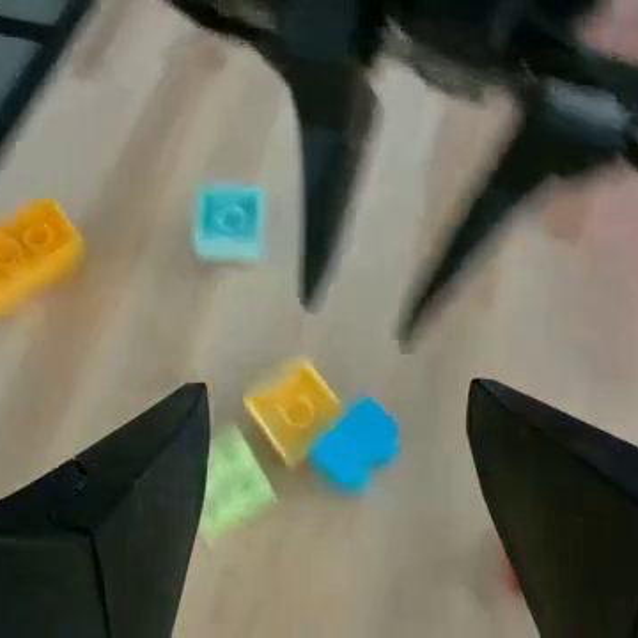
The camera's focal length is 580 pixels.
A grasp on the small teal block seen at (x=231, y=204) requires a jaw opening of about 3.1 cm.
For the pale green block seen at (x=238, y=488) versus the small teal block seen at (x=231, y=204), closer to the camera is the pale green block.
